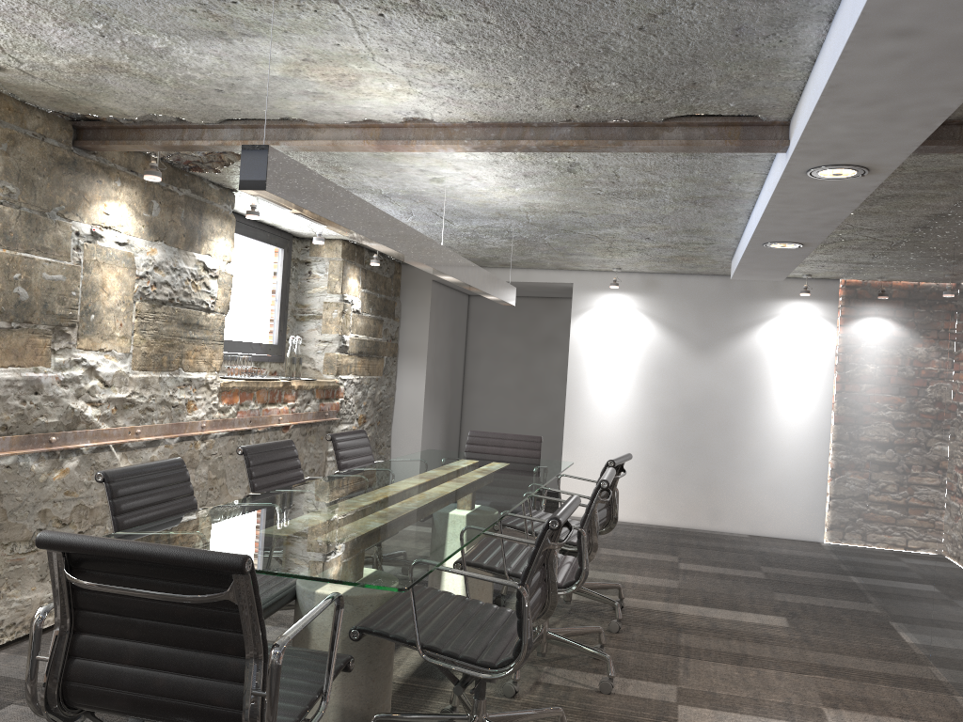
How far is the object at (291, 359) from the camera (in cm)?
574.1
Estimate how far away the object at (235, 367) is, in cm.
514.5
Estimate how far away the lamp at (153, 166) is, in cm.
377.8
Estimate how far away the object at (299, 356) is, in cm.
583.2
